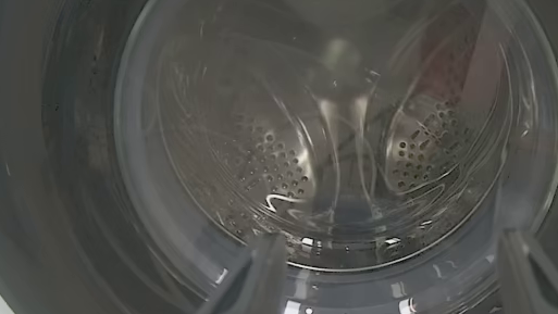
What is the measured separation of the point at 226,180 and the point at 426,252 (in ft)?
0.57

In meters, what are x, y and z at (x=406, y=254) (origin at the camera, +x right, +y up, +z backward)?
(0.107, -0.084, -0.432)

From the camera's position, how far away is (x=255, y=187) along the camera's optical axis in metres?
0.43

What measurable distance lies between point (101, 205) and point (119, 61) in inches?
3.80

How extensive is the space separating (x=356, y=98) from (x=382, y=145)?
0.138 feet

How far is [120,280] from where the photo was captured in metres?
0.39

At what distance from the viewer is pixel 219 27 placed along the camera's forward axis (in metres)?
0.38

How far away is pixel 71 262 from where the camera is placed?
37.9 centimetres

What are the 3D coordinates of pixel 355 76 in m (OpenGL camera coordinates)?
(0.056, 0.058, -0.388)

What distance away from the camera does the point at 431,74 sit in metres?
0.38

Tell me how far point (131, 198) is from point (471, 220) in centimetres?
25.9

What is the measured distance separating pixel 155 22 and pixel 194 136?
0.09 m

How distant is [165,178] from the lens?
0.42m

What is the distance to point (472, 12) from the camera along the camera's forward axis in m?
0.35

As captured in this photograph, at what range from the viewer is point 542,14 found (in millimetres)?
305

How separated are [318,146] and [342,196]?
4.7 centimetres

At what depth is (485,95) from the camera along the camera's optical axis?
1.214 ft

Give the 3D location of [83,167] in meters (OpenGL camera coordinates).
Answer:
(-0.124, -0.009, -0.375)
